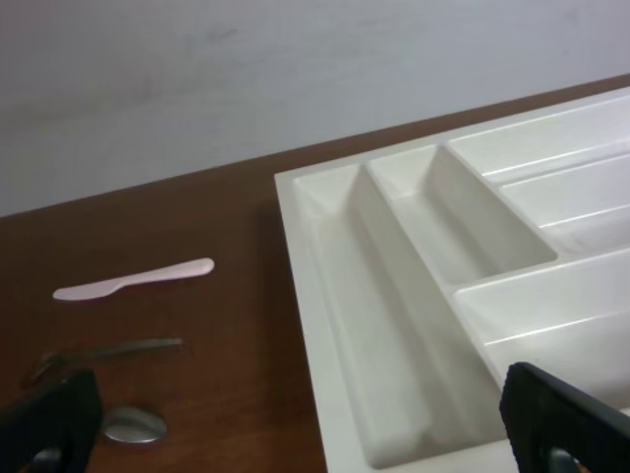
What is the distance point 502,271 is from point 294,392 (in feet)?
0.605

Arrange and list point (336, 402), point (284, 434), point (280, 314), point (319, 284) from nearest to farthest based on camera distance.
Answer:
1. point (336, 402)
2. point (284, 434)
3. point (319, 284)
4. point (280, 314)

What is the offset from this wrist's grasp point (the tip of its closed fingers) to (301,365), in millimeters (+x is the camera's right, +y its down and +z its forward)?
(-7, 58, 206)

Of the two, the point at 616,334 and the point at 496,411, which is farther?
the point at 616,334

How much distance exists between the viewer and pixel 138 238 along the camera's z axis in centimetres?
49.0

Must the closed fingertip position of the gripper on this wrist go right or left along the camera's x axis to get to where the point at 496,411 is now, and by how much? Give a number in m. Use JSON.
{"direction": "right", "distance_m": 0.105}

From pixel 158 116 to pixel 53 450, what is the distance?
54.8 centimetres

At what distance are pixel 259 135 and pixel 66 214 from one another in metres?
0.288

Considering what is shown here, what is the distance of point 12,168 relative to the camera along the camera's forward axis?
1.888ft

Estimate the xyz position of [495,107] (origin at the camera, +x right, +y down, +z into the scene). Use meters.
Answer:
(0.251, -0.180, 0.597)

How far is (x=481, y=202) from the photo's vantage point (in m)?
0.363

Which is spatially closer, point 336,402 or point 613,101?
point 336,402

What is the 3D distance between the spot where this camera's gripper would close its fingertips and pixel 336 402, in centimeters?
13.6

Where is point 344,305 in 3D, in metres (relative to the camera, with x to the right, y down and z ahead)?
(0.024, 0.056, 0.345)

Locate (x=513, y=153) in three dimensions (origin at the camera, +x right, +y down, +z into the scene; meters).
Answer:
(0.207, -0.087, 0.448)

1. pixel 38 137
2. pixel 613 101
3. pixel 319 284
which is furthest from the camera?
pixel 38 137

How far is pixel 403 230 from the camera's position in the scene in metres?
0.333

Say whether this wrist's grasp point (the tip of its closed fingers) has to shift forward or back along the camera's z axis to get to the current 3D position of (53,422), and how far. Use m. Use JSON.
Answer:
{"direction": "back", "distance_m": 0.018}

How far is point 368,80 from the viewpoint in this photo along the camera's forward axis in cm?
57.1

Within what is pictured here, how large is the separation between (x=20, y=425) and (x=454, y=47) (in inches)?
24.07

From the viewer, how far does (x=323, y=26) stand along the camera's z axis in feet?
1.742

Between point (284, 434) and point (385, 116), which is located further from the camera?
point (385, 116)

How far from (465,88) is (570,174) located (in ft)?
0.912

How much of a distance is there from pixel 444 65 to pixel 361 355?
1.428 feet

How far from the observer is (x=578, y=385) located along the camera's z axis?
25.4cm

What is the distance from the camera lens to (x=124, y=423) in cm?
27.9

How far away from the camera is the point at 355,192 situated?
17.16 inches
